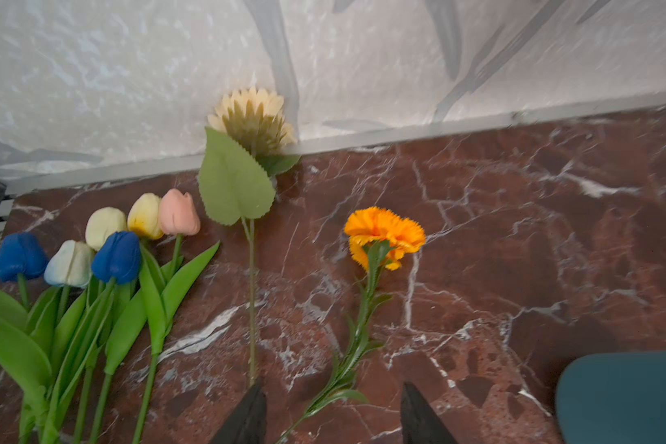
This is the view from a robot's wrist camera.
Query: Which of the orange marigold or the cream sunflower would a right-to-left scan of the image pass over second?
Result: The cream sunflower.
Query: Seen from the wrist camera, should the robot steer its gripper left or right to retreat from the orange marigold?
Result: Left.
